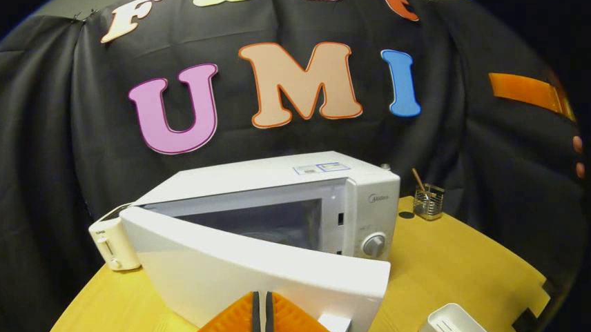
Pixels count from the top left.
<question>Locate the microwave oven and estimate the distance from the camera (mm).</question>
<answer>column 302, row 183, 291 millimetres</answer>
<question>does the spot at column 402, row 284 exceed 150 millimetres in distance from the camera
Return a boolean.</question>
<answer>True</answer>
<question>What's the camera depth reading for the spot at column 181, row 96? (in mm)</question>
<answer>571 millimetres</answer>
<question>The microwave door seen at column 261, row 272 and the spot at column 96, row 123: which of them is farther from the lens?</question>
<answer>The spot at column 96, row 123</answer>
